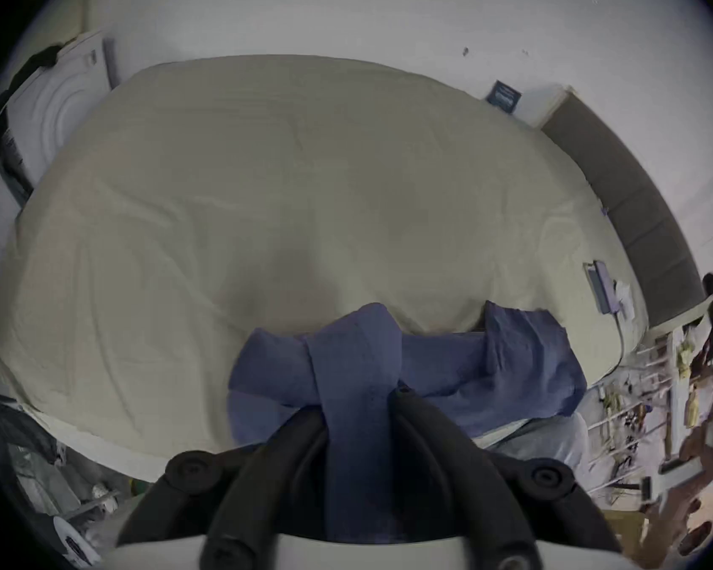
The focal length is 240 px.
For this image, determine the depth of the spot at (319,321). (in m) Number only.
0.24

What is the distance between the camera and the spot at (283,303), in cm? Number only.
24

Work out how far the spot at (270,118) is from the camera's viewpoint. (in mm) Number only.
352

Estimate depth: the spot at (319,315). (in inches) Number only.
10

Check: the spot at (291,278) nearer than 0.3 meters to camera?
Yes

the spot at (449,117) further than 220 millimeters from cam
Yes

